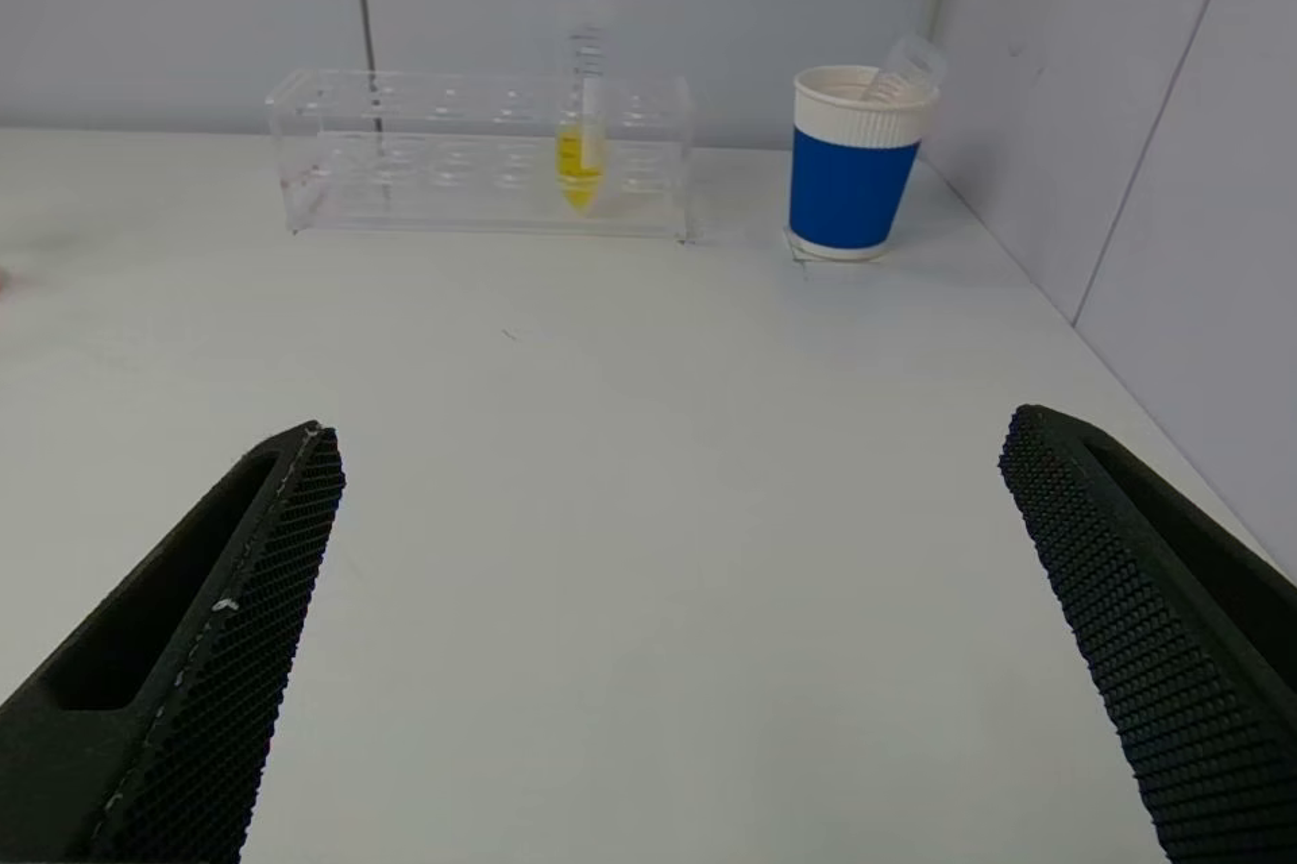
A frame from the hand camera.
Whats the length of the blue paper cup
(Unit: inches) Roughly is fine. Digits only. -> 4
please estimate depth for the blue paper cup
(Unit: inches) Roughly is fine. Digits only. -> 18
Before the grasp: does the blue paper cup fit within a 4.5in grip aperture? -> Yes.
